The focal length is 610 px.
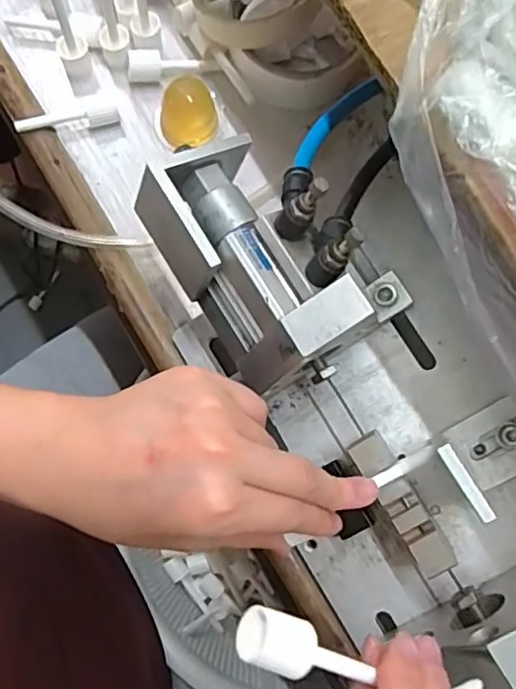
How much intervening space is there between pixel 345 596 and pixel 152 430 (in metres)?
0.16

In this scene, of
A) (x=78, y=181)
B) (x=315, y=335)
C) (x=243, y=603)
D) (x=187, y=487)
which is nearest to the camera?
(x=187, y=487)

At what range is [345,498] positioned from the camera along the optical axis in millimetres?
277

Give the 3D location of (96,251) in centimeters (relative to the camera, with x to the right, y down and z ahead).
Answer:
(-9.9, -5.5, 37.2)

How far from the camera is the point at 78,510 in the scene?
24.1 centimetres

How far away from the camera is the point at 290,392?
33.7 centimetres

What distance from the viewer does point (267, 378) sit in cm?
28.8

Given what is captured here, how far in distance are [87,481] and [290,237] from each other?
140 mm

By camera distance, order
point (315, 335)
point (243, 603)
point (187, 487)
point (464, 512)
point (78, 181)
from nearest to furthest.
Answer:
1. point (187, 487)
2. point (315, 335)
3. point (464, 512)
4. point (78, 181)
5. point (243, 603)

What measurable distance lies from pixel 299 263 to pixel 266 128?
6.51 inches

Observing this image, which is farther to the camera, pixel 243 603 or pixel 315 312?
pixel 243 603

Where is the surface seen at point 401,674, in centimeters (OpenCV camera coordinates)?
(4.9, 11.5, 21.0)

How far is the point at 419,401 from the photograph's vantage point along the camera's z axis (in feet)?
1.05

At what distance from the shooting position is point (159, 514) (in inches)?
8.98

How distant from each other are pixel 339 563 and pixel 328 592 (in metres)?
0.02

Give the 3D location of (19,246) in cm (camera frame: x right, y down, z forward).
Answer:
(-43.9, -17.5, 111.7)

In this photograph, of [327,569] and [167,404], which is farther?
[327,569]

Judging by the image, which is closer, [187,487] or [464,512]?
[187,487]

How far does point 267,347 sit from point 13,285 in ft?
3.14

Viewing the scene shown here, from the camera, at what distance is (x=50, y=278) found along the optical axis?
3.693 ft

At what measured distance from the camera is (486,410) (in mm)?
308

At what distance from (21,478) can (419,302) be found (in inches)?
8.33

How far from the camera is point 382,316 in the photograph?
316 millimetres
